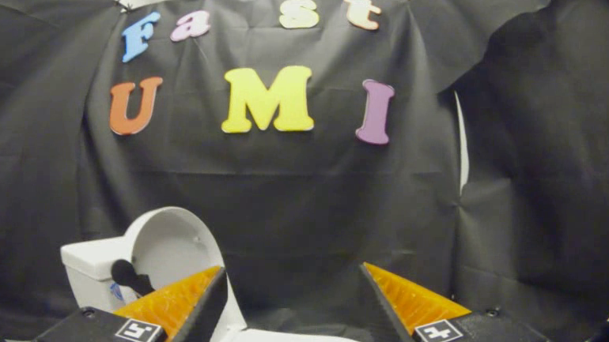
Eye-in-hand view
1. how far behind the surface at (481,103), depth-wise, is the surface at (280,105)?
~31.7 centimetres
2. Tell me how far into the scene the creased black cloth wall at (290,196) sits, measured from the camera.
~105.8 centimetres
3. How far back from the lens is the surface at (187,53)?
~104.5 centimetres
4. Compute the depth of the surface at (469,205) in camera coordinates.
~85.4 centimetres
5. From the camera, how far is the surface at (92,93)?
~97.8 centimetres
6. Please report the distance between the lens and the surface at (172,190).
~103.9 centimetres
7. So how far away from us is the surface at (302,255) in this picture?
~106.5 centimetres
